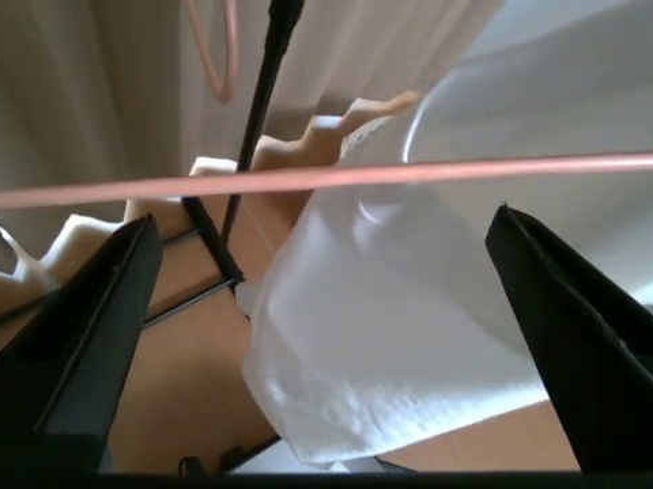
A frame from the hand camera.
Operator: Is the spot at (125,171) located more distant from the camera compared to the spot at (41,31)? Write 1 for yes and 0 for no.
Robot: 1
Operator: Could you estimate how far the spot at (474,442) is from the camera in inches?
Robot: ~47.3 inches
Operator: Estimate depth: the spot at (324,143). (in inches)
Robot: ~55.1 inches
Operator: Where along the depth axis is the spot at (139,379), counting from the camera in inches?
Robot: ~39.3 inches
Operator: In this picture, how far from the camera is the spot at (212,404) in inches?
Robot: ~40.5 inches
